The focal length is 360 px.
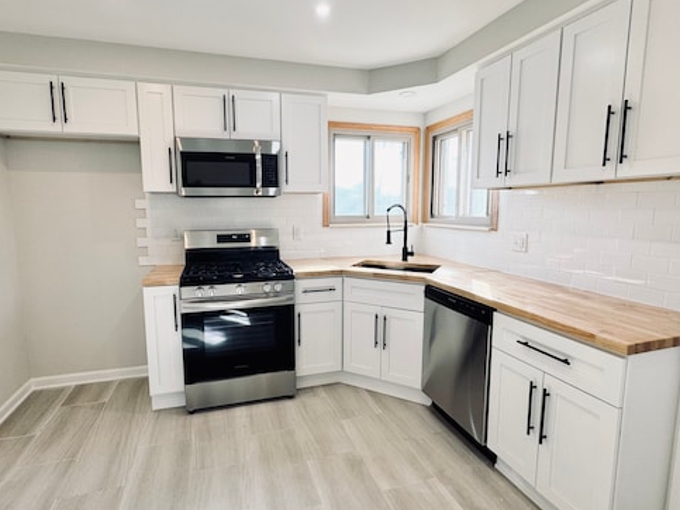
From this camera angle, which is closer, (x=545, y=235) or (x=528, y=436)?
(x=528, y=436)

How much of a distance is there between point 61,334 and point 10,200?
1.09 meters

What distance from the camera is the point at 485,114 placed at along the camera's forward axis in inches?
96.0

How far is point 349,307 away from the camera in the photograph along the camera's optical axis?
2.81 m

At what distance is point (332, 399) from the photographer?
272cm

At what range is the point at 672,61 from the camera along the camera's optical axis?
147 centimetres

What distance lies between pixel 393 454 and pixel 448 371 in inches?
23.3

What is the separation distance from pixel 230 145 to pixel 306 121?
0.65 meters

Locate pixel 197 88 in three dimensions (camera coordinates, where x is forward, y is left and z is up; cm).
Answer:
(256, 104, 121)

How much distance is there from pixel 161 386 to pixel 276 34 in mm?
2474

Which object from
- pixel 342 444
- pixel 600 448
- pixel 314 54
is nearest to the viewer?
pixel 600 448

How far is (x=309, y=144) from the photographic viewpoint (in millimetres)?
2916

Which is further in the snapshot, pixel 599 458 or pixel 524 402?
pixel 524 402

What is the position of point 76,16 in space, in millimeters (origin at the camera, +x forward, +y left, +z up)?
(1988, 1521, 1373)

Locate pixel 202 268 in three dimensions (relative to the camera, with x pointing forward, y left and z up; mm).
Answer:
(2684, 1049, -100)

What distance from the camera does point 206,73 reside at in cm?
255

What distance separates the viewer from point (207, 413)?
2.49 meters

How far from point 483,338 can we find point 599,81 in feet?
4.39

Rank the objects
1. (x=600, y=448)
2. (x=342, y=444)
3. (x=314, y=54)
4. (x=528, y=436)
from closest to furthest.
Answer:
(x=600, y=448) < (x=528, y=436) < (x=342, y=444) < (x=314, y=54)

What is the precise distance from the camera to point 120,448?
6.87 feet

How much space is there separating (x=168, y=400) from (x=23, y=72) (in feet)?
7.84

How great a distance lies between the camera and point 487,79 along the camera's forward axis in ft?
7.79

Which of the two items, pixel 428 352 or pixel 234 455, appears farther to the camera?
pixel 428 352
